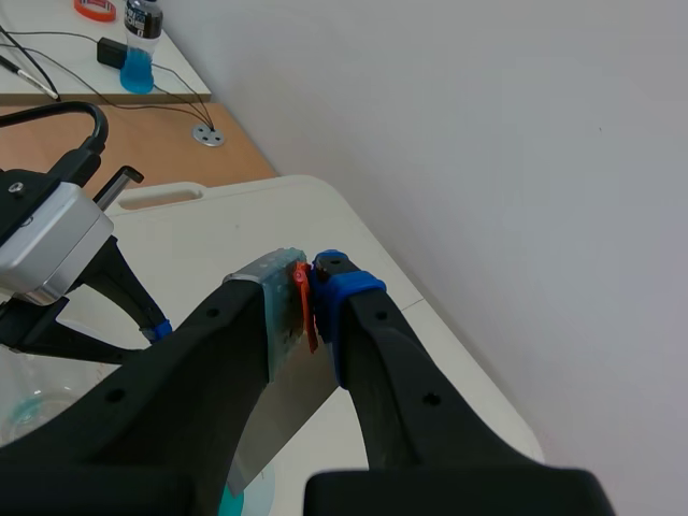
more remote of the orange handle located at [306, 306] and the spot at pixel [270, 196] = spot at pixel [270, 196]
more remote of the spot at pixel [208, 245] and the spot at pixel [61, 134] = spot at pixel [61, 134]
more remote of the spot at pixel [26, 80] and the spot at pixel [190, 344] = spot at pixel [26, 80]
